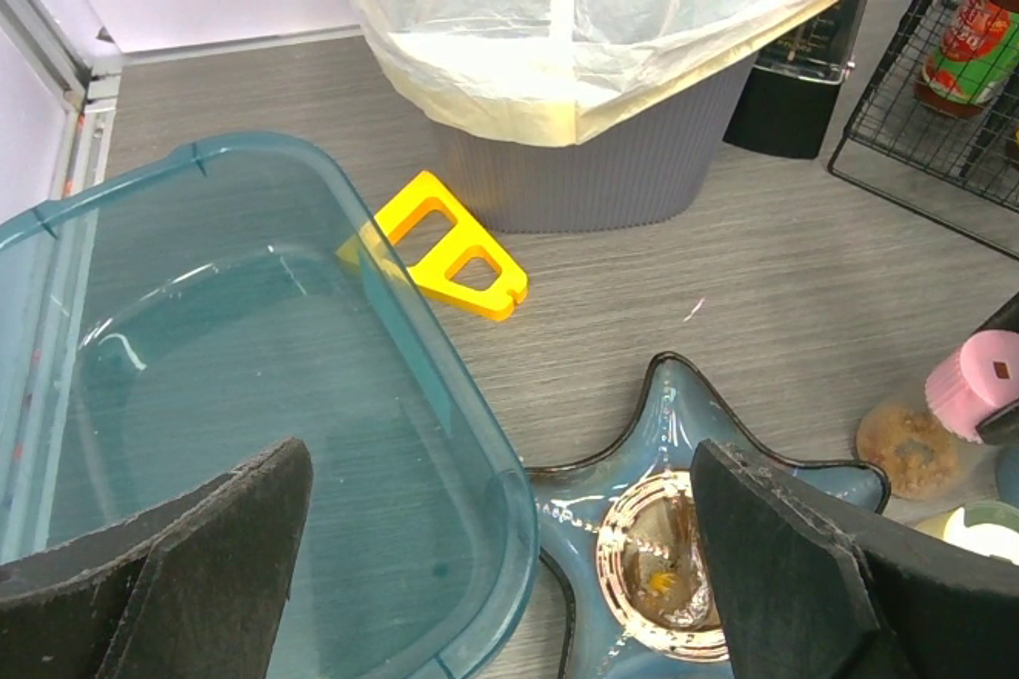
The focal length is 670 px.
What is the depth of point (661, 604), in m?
0.363
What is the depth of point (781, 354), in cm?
44.2
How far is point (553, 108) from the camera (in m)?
0.317
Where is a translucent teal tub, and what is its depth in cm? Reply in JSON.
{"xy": [157, 330], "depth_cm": 46.2}
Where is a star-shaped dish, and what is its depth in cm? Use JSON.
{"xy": [621, 545], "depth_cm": 37.9}
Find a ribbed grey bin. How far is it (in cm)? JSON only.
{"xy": [621, 180], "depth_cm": 43.9}
